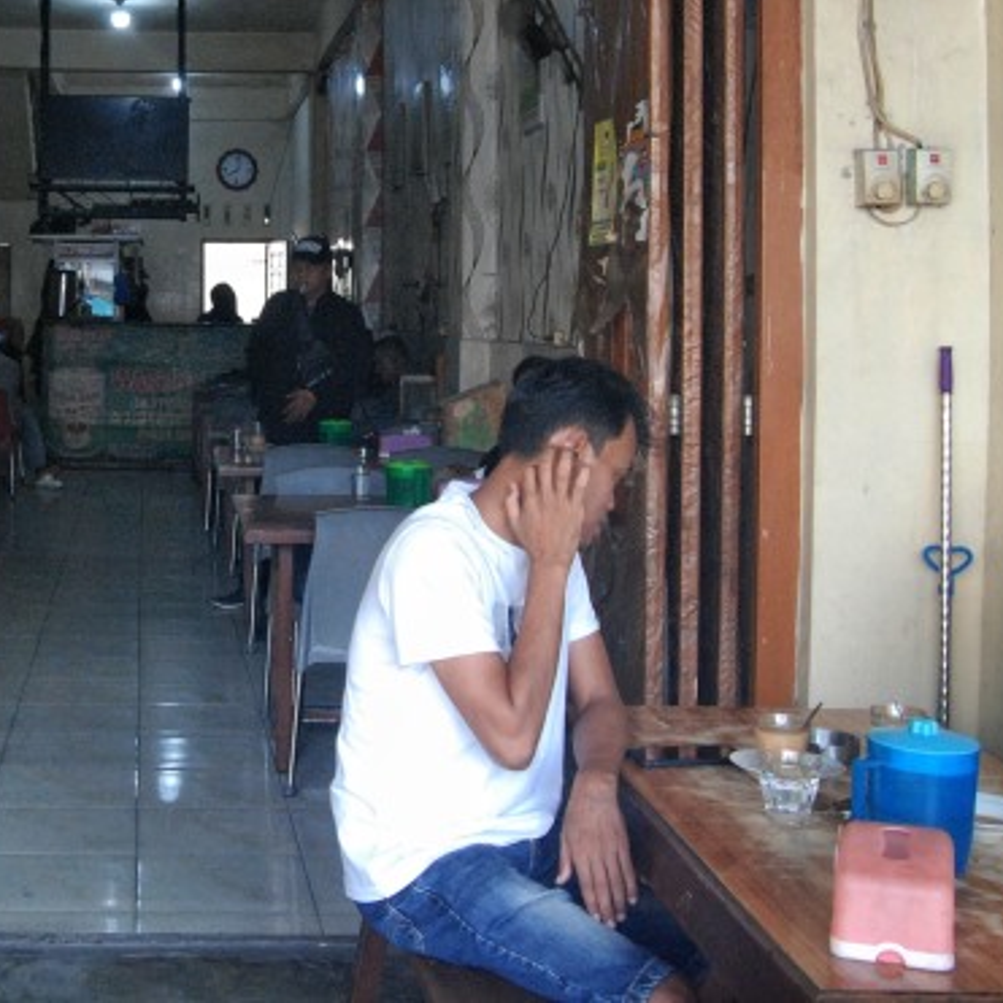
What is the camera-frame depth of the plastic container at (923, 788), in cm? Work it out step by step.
Opposite edges: (959, 733), (959, 878)
True size parallel to the image plane ≈ 16.1 cm
Apparent size = 878 − 733 = 145 px
Focal length ≈ 1650 px
Depth = focal length × true size / apparent size = 1650 × 16.1 / 145 = 183.2 cm
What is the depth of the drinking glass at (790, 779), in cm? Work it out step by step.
Opposite edges: (791, 751), (791, 816)
True size parallel to the image plane ≈ 8.1 cm
Apparent size = 816 − 751 = 65 px
Depth = focal length × true size / apparent size = 1650 × 8.1 / 65 = 205.6 cm
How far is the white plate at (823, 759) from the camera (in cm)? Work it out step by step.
Opposite edges: (729, 761), (845, 765)
True size parallel to the image plane ≈ 15.4 cm
Apparent size = √((845 − 729)² + (765 − 761)²) = 116 px
Depth = focal length × true size / apparent size = 1650 × 15.4 / 116 = 219.1 cm
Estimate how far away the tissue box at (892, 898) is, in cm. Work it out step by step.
Opposite edges: (894, 824), (894, 967)
True size parallel to the image plane ≈ 13.6 cm
Apparent size = 967 − 824 = 143 px
Depth = focal length × true size / apparent size = 1650 × 13.6 / 143 = 156.9 cm
